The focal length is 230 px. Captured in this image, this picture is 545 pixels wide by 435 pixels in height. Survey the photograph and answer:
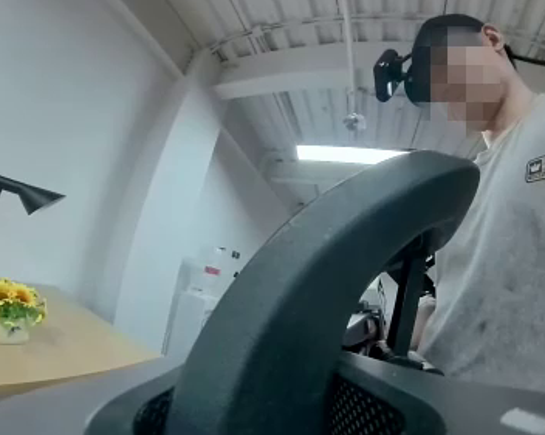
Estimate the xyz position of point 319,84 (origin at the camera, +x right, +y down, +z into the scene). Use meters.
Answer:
(0.361, -1.015, 1.657)

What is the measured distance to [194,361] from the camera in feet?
0.22

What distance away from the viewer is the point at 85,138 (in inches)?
46.53

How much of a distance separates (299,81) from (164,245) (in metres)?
1.60

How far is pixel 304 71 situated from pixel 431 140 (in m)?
1.74

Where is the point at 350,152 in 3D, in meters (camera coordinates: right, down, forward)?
(0.698, -0.587, 2.027)

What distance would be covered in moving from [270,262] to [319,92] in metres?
2.48

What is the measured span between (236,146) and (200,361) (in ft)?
9.16

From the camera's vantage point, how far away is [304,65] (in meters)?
1.61

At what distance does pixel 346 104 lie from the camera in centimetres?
223.0

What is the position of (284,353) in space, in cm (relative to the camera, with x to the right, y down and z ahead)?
(0.4, 4.2, 6.5)

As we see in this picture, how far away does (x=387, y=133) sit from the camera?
248.4 centimetres

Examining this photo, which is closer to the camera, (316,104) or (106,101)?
(106,101)

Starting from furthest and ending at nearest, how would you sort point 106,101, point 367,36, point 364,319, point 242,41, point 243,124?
point 243,124
point 242,41
point 367,36
point 106,101
point 364,319

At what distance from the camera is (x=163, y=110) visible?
1.68m

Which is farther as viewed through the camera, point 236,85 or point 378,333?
point 236,85

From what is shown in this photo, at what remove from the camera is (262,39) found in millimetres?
1701

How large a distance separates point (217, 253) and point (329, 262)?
6.784 feet

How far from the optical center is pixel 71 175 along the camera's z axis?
1.13m

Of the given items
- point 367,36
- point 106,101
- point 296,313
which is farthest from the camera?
point 367,36

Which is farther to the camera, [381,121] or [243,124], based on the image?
[243,124]

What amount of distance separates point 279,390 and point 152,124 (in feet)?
6.58

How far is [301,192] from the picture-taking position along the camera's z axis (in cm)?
457.6
